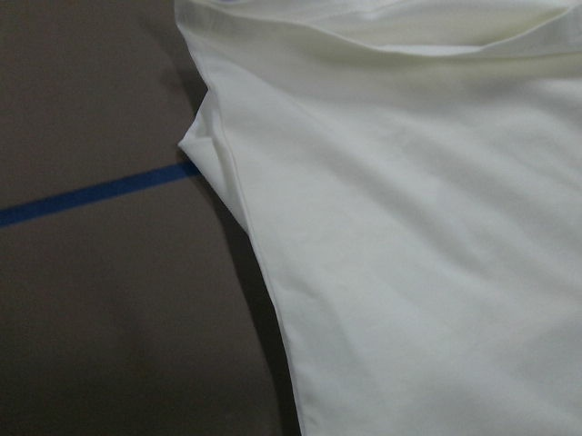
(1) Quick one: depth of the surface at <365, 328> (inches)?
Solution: approximately 8.8 in
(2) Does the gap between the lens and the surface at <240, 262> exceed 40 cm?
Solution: no
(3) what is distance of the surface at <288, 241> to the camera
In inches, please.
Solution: approximately 9.2 in
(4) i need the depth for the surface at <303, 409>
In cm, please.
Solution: approximately 21.2 cm
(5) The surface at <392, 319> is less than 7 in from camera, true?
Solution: no
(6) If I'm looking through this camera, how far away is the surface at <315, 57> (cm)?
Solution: approximately 27.9 cm
